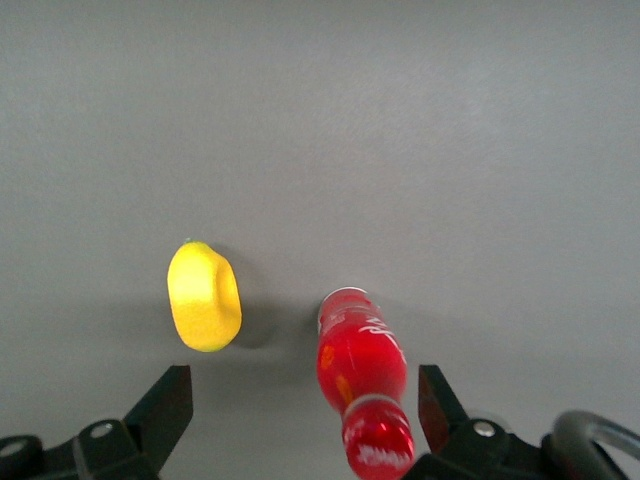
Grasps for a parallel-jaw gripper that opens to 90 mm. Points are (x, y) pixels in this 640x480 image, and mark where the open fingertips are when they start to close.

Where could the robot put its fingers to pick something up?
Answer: [[159, 286], [253, 284]]

